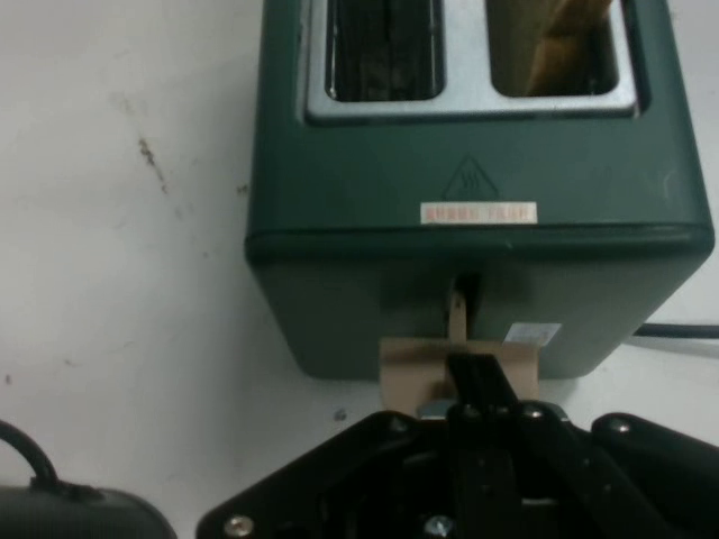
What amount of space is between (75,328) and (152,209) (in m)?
0.074

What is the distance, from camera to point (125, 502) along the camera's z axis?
291 mm

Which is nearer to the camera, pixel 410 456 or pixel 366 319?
pixel 410 456

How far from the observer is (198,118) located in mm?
390

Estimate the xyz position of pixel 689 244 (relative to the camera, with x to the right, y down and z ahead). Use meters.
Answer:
(0.084, -0.006, 0.176)

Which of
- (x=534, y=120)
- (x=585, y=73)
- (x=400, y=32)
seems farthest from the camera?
(x=400, y=32)

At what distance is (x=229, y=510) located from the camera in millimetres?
108

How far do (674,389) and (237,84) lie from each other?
0.283 metres

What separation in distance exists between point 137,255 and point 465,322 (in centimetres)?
21.6

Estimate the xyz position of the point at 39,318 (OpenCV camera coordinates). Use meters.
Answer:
(-0.164, 0.025, 0.351)

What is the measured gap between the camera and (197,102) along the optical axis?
1.293 feet

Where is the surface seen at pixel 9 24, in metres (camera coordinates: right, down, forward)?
(-0.218, -0.152, 0.425)

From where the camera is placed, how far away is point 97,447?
0.324m

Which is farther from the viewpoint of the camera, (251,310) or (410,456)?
(251,310)

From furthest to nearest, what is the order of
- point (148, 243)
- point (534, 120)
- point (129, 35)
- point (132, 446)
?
1. point (129, 35)
2. point (148, 243)
3. point (132, 446)
4. point (534, 120)

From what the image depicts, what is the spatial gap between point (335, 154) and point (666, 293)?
0.107 m

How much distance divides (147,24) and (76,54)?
46 mm

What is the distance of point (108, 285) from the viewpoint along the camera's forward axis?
1.164 feet

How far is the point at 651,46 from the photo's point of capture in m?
0.196

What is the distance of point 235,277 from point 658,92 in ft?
0.740

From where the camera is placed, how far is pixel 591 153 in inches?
7.15

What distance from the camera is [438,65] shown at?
0.195m

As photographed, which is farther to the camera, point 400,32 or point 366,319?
point 400,32
